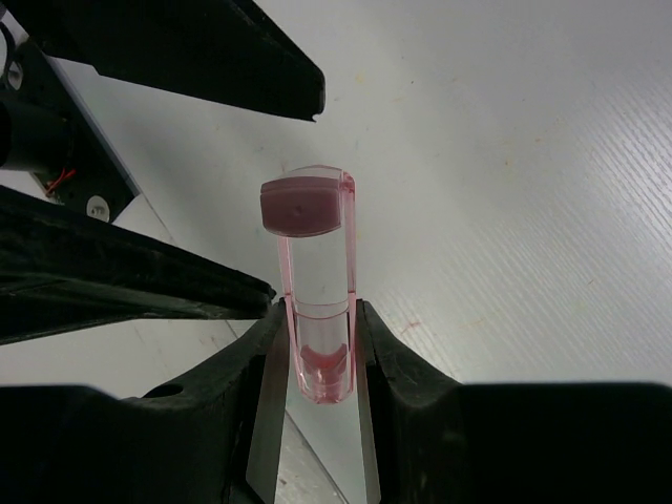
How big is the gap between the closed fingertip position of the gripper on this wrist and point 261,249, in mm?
197

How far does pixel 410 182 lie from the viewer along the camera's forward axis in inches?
11.21

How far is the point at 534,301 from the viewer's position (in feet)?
0.87

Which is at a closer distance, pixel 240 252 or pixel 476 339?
pixel 476 339

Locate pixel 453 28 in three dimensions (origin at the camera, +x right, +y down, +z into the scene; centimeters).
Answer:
(7.3, -14.4, 26.1)

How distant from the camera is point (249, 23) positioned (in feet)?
0.29

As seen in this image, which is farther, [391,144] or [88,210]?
[88,210]

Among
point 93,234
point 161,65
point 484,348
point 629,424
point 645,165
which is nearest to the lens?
point 629,424

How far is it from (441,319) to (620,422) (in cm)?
26.4

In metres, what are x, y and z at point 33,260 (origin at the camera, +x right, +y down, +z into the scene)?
(-0.045, 0.001, 0.060)

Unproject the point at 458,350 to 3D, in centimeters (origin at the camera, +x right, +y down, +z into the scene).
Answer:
(8.3, 6.6, 28.8)

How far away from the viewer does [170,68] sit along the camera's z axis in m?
0.10

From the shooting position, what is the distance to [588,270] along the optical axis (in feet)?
0.82

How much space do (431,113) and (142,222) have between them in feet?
0.89

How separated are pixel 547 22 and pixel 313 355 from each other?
0.778ft

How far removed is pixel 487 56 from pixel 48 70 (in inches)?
15.34

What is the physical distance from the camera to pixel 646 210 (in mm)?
236

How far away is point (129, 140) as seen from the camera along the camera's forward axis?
373 millimetres

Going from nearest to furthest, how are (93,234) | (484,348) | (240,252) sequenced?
(93,234)
(484,348)
(240,252)

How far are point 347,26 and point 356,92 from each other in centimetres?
4.6

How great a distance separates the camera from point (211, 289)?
81mm

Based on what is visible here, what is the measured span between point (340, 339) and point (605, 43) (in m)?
0.23

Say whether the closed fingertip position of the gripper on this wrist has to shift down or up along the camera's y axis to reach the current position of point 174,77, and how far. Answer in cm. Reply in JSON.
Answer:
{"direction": "up", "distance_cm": 6.4}

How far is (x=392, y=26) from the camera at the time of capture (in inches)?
10.83

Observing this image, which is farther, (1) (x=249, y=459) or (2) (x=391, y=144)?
(2) (x=391, y=144)

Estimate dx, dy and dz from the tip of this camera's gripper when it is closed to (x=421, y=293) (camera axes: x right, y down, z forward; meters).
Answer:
(0.064, 0.008, 0.143)

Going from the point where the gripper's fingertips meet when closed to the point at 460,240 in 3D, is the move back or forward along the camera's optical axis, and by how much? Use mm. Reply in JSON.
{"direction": "forward", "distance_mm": 128}
